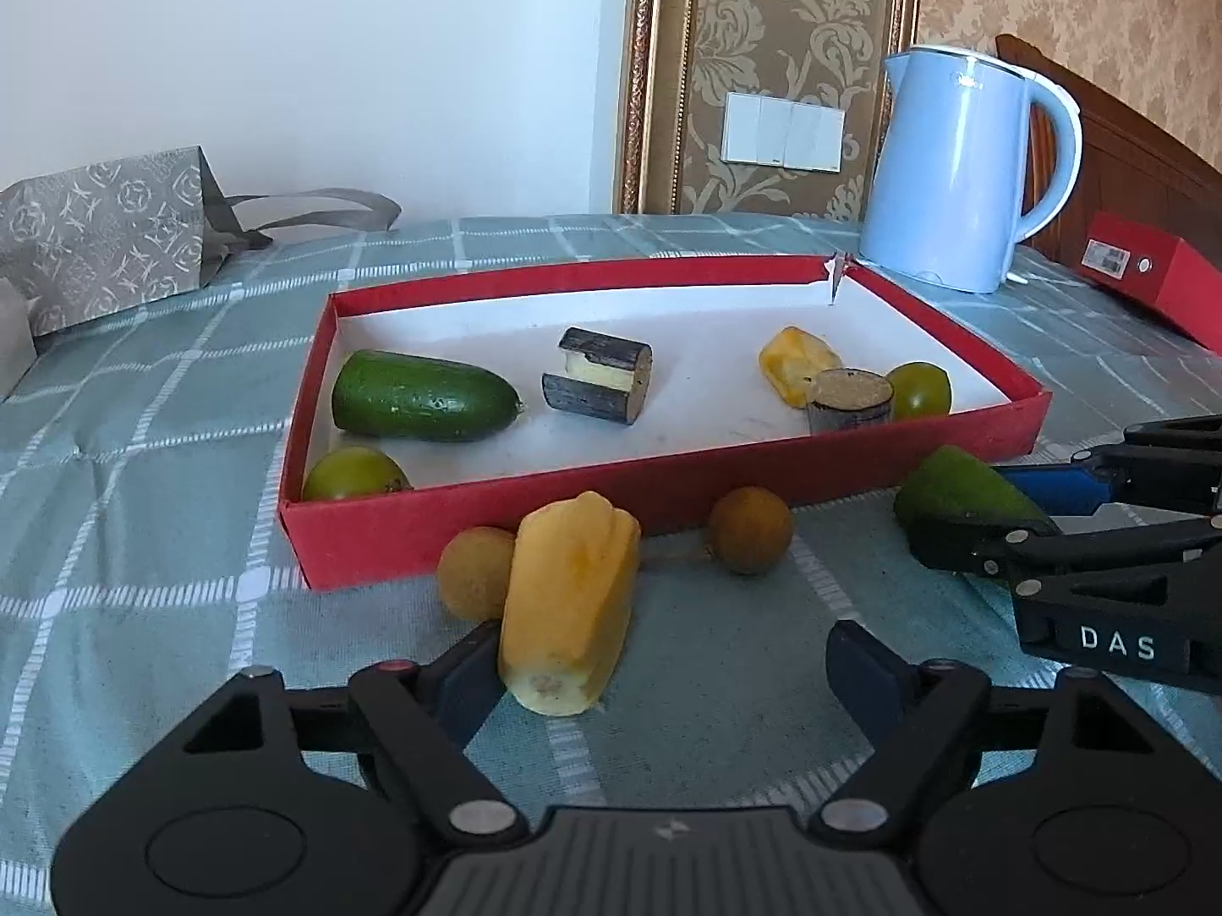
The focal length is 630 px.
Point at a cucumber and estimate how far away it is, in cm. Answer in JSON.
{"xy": [387, 395], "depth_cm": 21.7}
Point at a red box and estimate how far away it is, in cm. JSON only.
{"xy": [387, 536], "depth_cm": 16.8}
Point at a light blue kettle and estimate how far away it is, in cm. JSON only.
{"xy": [941, 216], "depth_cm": 50.5}
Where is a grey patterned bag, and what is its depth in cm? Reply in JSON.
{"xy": [157, 242], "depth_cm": 34.3}
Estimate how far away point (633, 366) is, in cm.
23.8
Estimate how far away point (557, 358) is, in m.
0.303
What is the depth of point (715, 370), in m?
0.308
